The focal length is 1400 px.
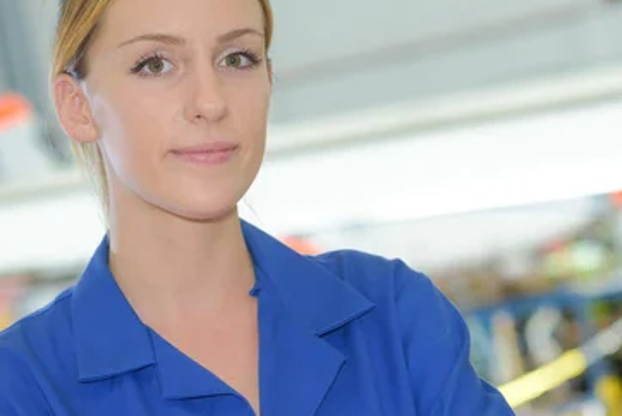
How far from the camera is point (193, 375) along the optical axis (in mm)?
923

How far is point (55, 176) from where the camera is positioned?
15.8 ft

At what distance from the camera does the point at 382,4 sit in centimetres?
781

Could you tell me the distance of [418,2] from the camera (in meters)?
7.67

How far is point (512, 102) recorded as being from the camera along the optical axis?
4371 mm

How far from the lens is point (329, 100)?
27.0 feet

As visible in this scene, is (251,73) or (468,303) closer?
(251,73)

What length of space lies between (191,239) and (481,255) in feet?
24.1

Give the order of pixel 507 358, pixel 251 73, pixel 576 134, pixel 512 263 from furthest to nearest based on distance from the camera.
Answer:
pixel 512 263
pixel 507 358
pixel 576 134
pixel 251 73

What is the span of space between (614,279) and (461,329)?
7.00m

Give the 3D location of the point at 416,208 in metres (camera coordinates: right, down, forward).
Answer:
(0.33, 0.00, 4.34)

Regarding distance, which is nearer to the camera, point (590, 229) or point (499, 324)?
point (499, 324)

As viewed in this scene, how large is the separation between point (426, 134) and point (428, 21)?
3.42 metres

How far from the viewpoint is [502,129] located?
14.3 feet

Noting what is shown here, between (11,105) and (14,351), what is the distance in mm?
5736

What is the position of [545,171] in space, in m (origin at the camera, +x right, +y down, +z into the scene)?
(0.72, -0.11, 4.27)

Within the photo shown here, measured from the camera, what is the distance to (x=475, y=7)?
7.50m

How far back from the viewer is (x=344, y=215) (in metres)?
4.52

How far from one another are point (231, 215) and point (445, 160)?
11.2ft

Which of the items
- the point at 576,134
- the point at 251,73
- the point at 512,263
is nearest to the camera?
the point at 251,73

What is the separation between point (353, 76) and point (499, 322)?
5.56 feet

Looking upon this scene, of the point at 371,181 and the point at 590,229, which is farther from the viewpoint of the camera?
the point at 590,229

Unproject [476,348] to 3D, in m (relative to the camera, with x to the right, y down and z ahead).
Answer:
(0.83, 0.70, 6.97)
